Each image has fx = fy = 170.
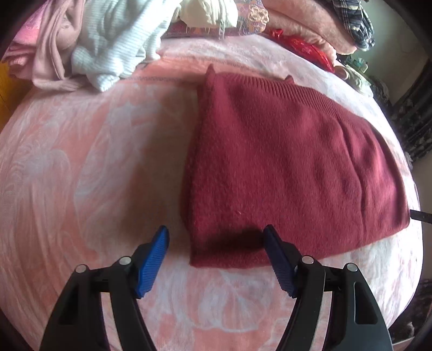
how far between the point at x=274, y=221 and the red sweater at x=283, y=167 around 5.5 centimeters
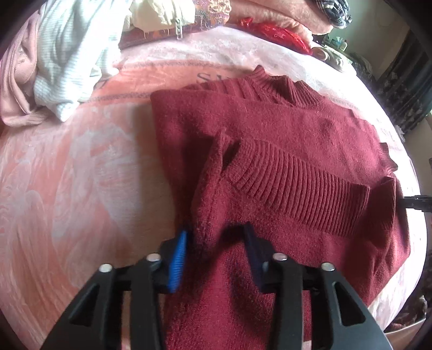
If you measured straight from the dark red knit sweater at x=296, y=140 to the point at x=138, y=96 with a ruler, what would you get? around 22.9 centimeters
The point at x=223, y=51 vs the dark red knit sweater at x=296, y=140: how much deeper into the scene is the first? around 11.1 centimeters
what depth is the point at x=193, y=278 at around 10.5 centimeters
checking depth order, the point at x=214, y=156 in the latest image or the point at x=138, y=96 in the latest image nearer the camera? the point at x=214, y=156 in the latest image
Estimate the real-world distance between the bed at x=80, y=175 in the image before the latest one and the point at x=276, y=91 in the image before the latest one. around 28.8 centimeters
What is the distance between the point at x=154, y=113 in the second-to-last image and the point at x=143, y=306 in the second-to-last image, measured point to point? around 22.6 centimeters
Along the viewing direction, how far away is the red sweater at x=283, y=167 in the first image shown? around 15.3 centimeters
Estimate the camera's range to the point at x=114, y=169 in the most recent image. around 15.7 centimeters
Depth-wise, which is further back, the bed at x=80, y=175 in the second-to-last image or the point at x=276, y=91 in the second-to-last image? the point at x=276, y=91 in the second-to-last image
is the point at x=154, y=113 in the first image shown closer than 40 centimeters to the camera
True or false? true
